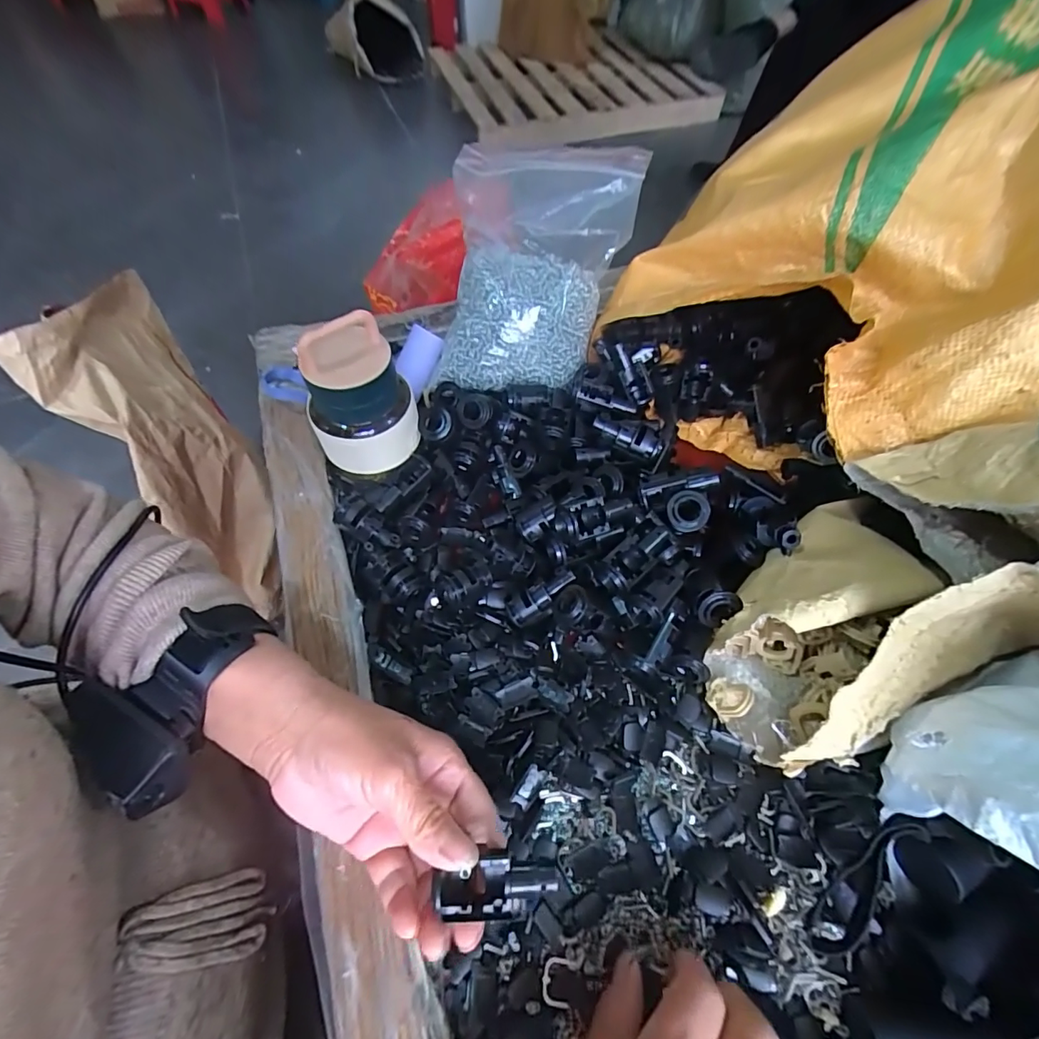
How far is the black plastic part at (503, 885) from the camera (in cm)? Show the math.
Edge pixels: (432, 887), (560, 884)
Actual size: about 5.6 cm
Size in the image = sqrt((560 - 432)^2 + (887 - 884)^2) = 128 px
Focal length: about 480 px
Distance from the camera = focal length * actual size / size in the image = 480 * 5.6 / 128 = 21.0 cm
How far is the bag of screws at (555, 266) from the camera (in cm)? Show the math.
Edge pixels: (544, 147), (544, 386)
Actual size: about 19.3 cm
Size in the image = 386 - 147 = 239 px
Distance from the camera = focal length * actual size / size in the image = 480 * 19.3 / 239 = 38.8 cm
